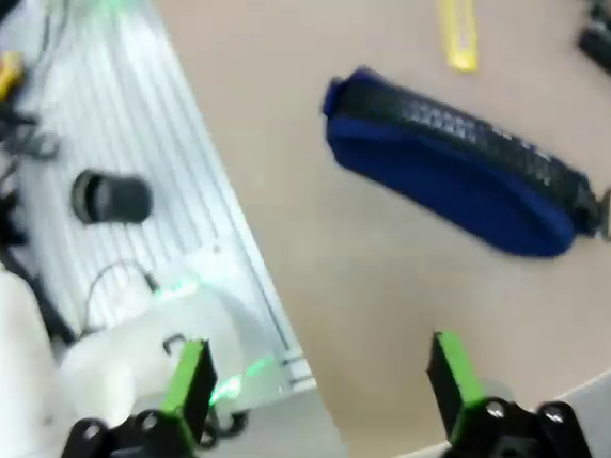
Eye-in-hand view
The distance between the lens and the surface at (322, 374) is 346 mm.
From the viewpoint of this photo, the surface at (113, 457) is 81 mm away.
The photo places the navy case seen at (470, 176) at a depth of 261 mm.
The distance between the camera and the surface at (555, 333) comes out to 288 mm.
In terms of distance to the camera, between the surface at (129, 261) and the surface at (572, 262) the larger belongs to the surface at (129, 261).
The photo places the surface at (152, 79) at a depth of 560 mm.
Going straight from the navy case seen at (470, 176) to the surface at (572, 262) covers 135 mm.
As the crow flies, the surface at (129, 261) to the surface at (113, 457) is 533 mm.
